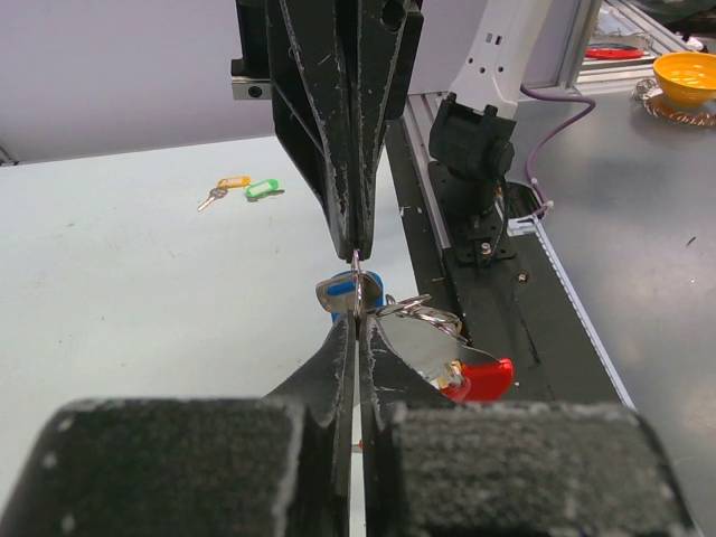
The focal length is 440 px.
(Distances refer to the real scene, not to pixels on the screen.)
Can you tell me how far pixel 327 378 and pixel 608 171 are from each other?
653 millimetres

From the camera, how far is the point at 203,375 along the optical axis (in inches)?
17.52

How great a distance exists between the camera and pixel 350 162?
0.155 metres

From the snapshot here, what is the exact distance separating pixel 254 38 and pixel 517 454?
197 millimetres

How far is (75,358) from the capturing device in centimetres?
46.8

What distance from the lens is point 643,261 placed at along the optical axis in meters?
0.503

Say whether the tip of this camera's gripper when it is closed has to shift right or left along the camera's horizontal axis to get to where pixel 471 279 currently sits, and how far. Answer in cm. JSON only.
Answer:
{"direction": "right", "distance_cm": 12.7}

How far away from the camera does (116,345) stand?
476mm

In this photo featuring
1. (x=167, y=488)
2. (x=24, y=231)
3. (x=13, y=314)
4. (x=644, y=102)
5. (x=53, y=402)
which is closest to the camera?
(x=167, y=488)

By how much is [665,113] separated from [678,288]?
374 mm

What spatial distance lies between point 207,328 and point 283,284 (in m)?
0.098

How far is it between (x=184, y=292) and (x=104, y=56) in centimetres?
44.2

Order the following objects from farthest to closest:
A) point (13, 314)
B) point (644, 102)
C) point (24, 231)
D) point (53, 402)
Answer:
point (644, 102)
point (24, 231)
point (13, 314)
point (53, 402)

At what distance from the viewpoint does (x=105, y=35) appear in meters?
0.658

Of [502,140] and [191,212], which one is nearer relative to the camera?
[502,140]

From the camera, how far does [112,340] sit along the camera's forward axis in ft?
1.575

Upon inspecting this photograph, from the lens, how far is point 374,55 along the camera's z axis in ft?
0.495

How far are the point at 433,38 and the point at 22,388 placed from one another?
2.433ft

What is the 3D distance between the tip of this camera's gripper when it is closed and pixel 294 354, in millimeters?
320

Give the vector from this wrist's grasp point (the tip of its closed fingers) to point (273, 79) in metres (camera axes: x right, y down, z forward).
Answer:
(-0.034, -0.096, 0.028)

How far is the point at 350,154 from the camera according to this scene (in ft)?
0.508

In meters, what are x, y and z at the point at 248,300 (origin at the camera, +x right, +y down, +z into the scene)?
(-0.131, 0.033, 0.505)

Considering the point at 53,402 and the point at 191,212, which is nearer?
the point at 53,402

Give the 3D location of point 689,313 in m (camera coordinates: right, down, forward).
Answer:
(0.342, 0.044, 0.452)

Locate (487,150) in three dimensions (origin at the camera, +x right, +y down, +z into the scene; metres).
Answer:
(0.132, -0.128, 0.461)

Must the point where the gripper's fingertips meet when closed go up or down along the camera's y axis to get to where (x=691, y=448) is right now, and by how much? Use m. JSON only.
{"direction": "down", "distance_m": 0.131}
